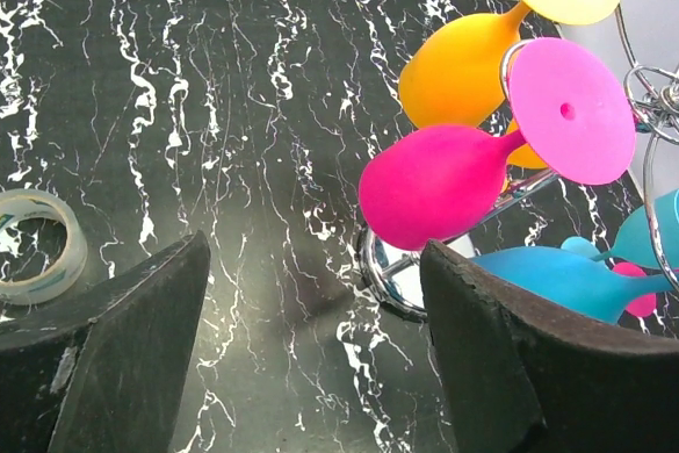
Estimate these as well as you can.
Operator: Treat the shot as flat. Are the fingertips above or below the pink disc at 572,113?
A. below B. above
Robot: A
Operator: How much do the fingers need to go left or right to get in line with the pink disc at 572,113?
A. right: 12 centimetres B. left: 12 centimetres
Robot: A
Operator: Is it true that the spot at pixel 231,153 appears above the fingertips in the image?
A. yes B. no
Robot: A
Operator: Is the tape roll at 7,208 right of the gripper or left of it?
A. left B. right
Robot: A
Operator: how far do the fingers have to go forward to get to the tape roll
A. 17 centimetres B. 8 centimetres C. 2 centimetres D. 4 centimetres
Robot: A
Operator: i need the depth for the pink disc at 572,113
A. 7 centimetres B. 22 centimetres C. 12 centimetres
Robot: B
